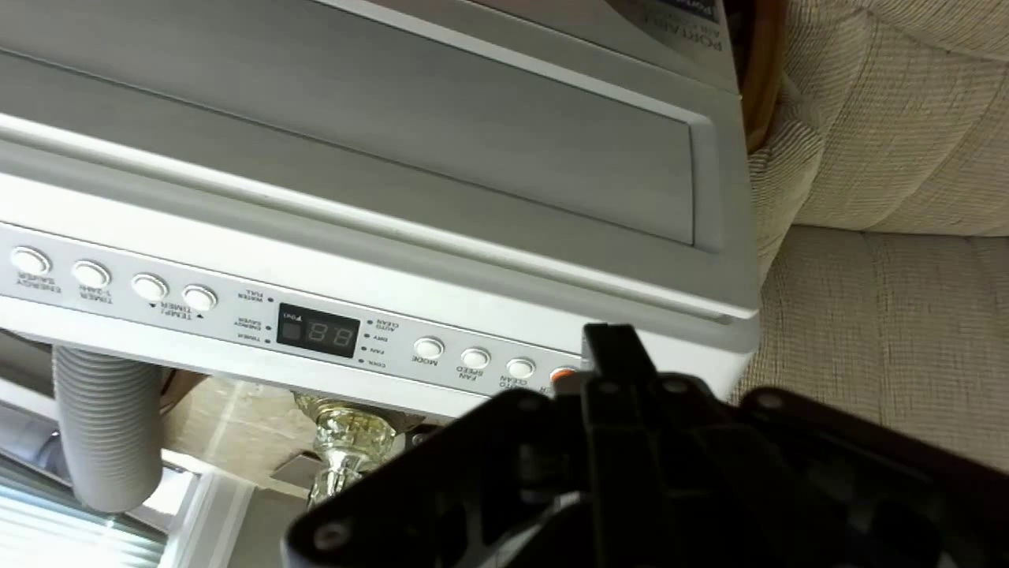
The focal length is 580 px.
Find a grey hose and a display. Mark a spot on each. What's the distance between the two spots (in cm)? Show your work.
Grey hose: at (106, 385), depth ~ 78.6 cm
Display: at (313, 330), depth ~ 29.9 cm
Difference in the image plane ~ 45.8 cm
Depth difference = 78.6 - 29.9 = 48.7 cm
Total distance = sqrt(difference in the image plane**2 + depth difference**2) = sqrt(45.8**2 + 48.7**2) = 66.9 cm
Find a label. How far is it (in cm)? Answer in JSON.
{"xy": [29, 281], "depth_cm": 27.4}
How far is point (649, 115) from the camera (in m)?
0.354
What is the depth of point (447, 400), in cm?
33.5
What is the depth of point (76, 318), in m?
0.290
